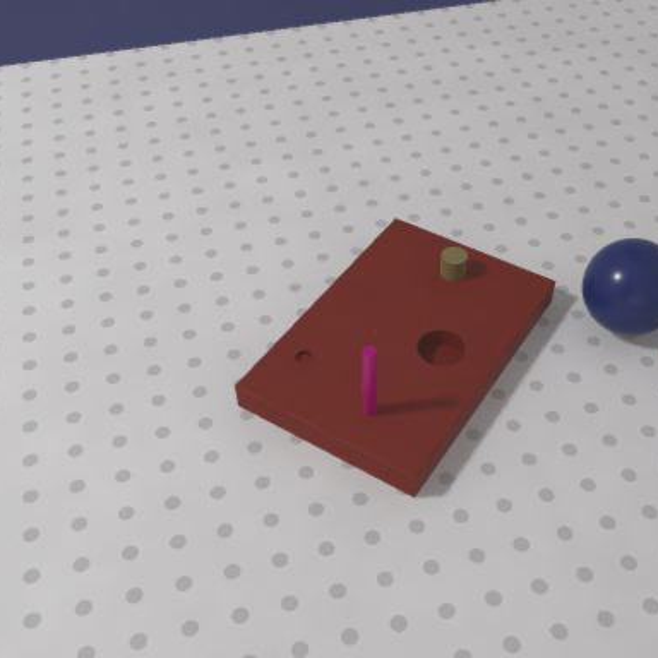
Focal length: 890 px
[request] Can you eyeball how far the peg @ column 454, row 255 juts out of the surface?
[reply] Roughly 1.5 cm.
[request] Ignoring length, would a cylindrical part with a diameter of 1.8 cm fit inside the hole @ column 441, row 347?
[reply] Yes.
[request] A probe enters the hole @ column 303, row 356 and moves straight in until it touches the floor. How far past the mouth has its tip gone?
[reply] Roughly 0.3 cm.
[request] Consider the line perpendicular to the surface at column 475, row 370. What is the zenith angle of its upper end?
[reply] Roughly 0 deg.
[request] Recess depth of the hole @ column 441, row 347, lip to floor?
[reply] Roughly 1.2 cm.
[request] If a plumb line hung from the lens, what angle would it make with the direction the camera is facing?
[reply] Roughly 44 deg.
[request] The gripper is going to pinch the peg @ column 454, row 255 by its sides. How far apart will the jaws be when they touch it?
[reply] Roughly 1.7 cm.
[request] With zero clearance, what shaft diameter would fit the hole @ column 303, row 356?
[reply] Roughly 1.0 cm.
